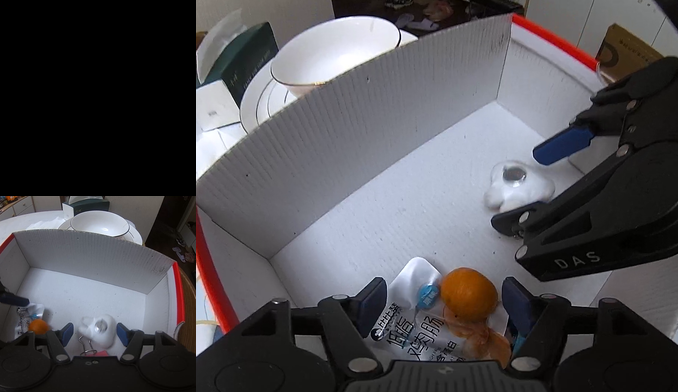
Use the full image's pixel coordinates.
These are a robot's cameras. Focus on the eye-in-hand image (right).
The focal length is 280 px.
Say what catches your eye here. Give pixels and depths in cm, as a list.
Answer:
- white snack packet (411, 325): 16.0 cm
- small orange fruit (468, 292): 13.9 cm

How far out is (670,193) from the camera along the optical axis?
6.6 centimetres

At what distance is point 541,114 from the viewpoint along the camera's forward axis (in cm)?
24.7

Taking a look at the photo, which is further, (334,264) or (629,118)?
(334,264)

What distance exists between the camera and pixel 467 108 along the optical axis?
0.262m

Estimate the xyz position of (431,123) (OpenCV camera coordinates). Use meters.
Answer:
(-0.005, -0.063, 0.240)

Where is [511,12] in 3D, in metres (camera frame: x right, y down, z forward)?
(0.460, -1.178, 1.445)

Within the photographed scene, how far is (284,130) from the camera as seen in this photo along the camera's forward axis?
0.139 metres

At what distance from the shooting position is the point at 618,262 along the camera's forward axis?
8.4 centimetres

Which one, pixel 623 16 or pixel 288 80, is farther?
pixel 623 16

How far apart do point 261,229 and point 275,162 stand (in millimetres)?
55

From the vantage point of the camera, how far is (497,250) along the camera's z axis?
205 mm

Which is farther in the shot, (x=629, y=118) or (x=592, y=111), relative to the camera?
(x=592, y=111)

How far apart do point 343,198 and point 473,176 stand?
111 mm

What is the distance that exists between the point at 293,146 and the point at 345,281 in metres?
0.103

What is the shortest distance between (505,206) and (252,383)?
0.185 m

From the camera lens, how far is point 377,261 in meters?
0.199

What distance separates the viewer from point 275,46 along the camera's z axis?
32.1cm
